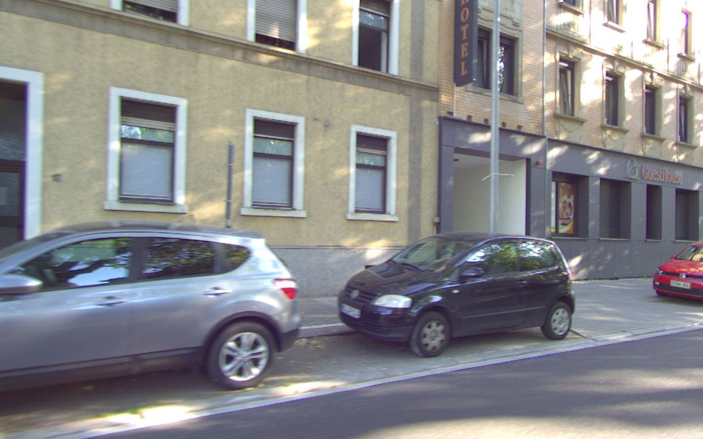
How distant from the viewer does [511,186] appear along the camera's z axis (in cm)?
1395

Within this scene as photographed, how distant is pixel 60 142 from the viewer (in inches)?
296

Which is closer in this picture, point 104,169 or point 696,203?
point 104,169

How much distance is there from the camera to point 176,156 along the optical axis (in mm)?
8506

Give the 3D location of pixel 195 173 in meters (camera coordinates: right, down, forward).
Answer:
(-3.02, -0.86, 8.66)

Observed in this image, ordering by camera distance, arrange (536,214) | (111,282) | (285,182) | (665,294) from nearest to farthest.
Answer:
(111,282)
(285,182)
(665,294)
(536,214)

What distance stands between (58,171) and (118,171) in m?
0.98

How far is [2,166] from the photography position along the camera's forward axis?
785 cm

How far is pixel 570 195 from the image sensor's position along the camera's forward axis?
609 inches

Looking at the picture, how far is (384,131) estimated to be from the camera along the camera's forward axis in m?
11.0

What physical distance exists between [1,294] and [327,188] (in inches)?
287

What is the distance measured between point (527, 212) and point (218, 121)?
918cm

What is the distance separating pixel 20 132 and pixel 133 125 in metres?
1.94

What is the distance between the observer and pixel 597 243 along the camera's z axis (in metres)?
15.5

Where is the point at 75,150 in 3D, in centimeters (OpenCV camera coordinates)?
(-475, -114, 762)

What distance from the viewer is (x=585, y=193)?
15171 mm

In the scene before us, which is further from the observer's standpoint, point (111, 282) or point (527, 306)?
point (527, 306)

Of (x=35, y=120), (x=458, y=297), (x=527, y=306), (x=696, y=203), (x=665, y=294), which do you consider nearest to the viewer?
(x=458, y=297)

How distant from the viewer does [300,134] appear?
9848 mm

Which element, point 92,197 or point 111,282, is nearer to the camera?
point 111,282

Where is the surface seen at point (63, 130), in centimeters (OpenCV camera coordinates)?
(-491, -145, 755)

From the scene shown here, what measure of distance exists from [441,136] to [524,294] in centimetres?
592

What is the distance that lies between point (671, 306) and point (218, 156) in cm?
1017
